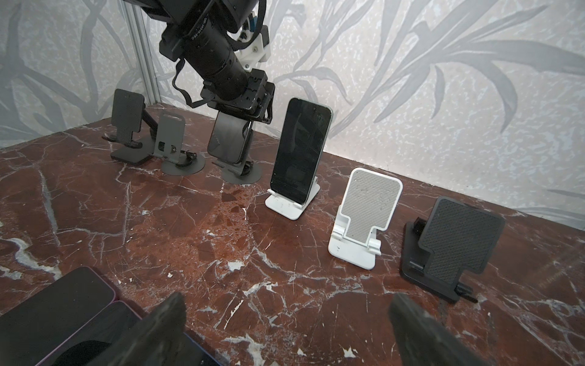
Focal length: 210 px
Q1. Work out how far the gripper fingertips are from the white stand at (290, 202).
A1. About 26.1 cm.

